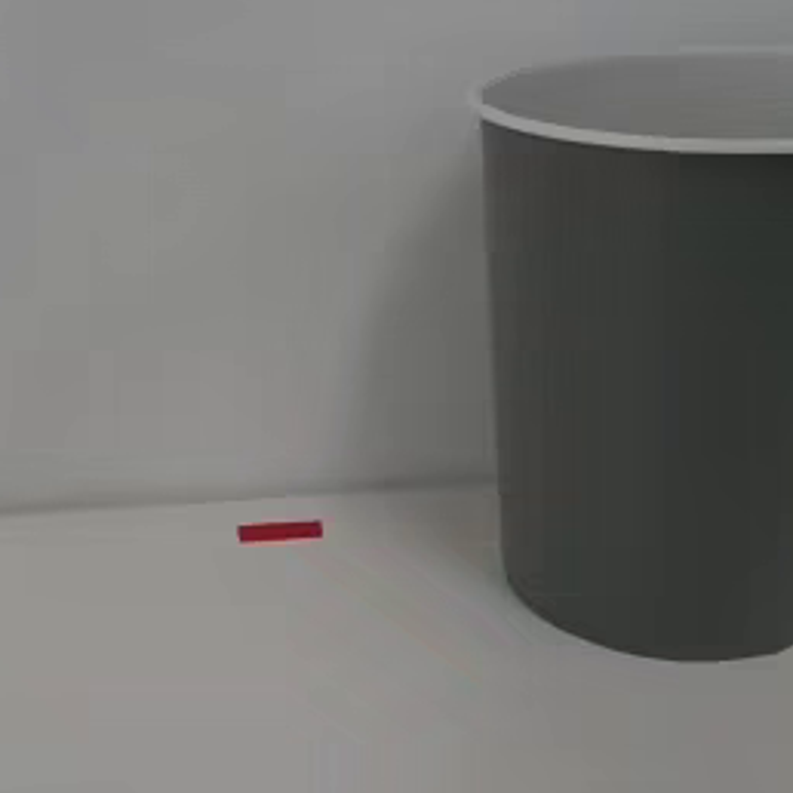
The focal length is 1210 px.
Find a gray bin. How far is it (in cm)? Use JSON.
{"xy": [705, 339], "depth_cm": 44.3}
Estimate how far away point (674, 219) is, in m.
0.420
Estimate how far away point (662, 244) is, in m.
0.428
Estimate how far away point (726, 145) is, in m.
0.401
